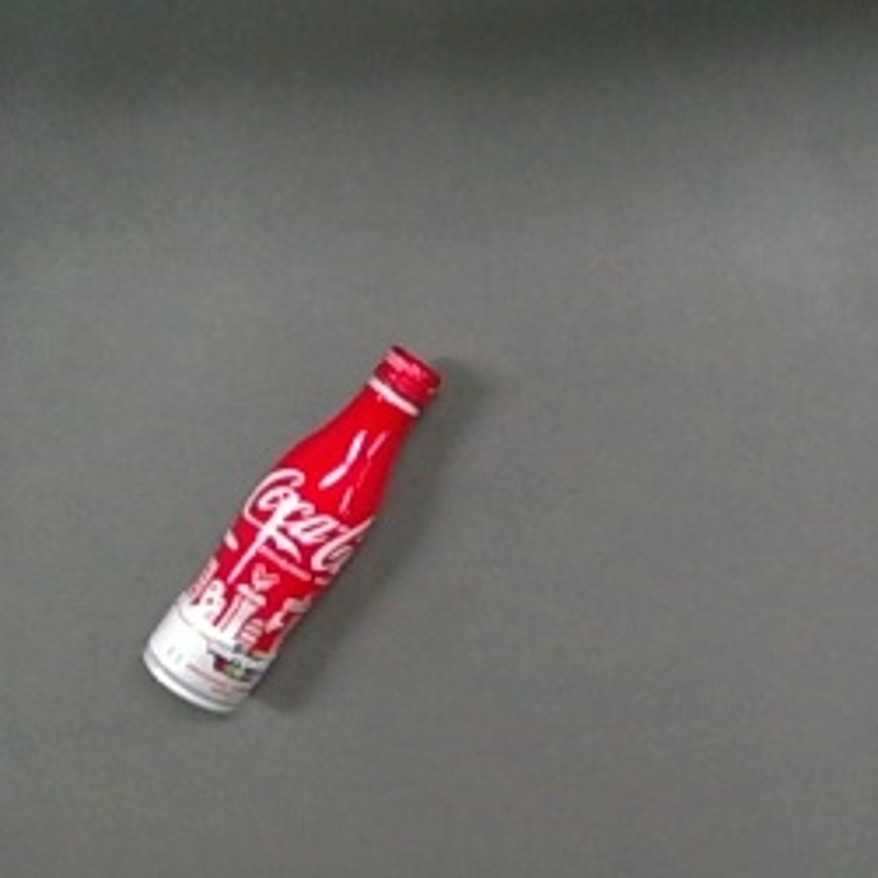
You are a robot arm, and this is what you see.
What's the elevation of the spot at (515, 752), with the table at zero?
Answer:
0.0cm
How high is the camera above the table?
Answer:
64.6cm
